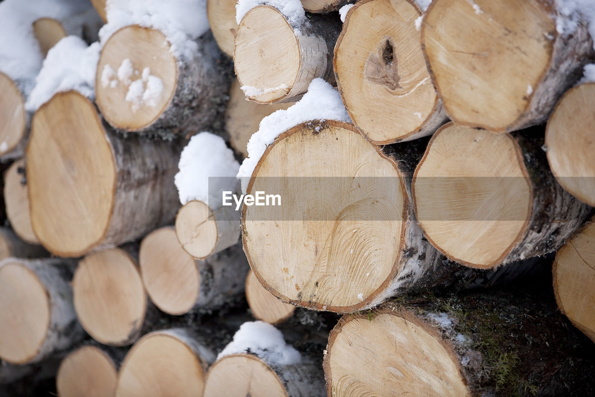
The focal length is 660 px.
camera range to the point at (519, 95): 48.2 cm
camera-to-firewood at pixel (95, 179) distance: 79.7 cm
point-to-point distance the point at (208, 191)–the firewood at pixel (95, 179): 17.6 cm
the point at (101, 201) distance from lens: 79.3 cm
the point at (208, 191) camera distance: 70.4 cm
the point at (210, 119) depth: 80.1 cm
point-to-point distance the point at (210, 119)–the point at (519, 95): 41.8 cm
